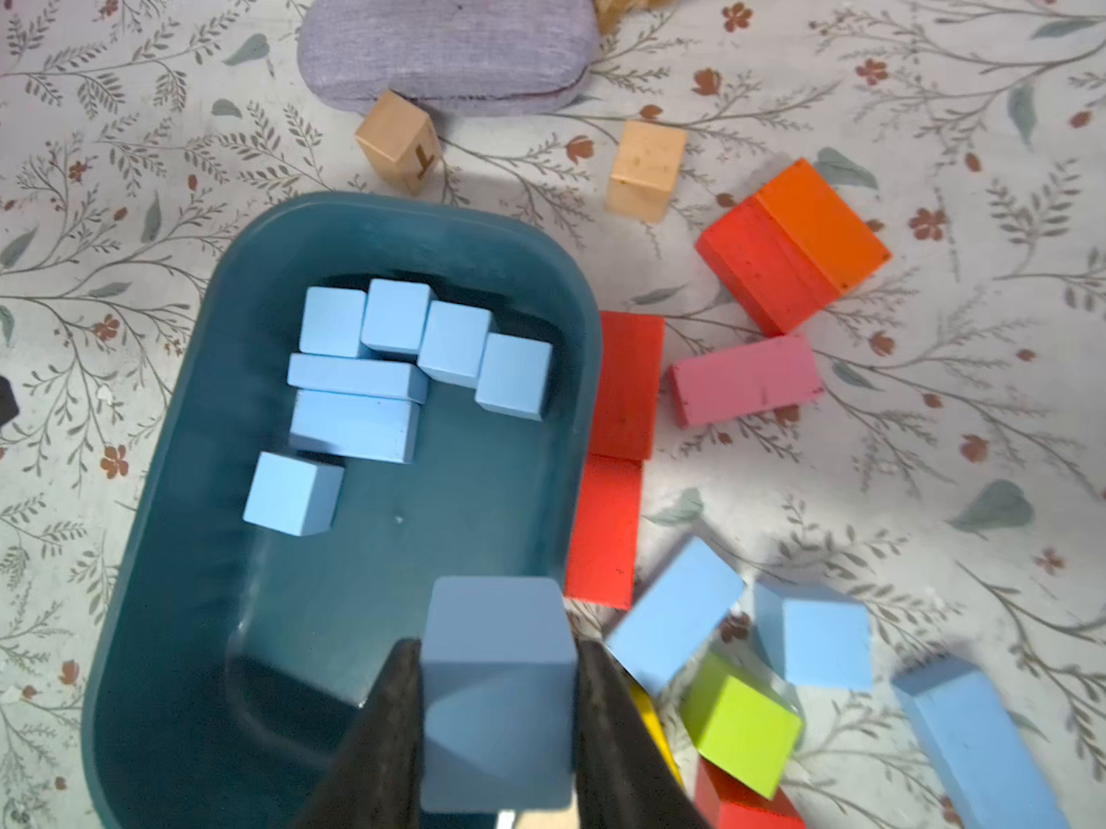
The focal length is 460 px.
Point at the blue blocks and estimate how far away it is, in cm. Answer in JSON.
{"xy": [352, 427], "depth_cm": 22.5}
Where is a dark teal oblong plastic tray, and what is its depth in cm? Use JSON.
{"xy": [177, 501], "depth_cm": 19.3}
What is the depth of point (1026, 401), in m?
0.207
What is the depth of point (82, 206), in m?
0.295
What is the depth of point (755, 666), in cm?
20.6
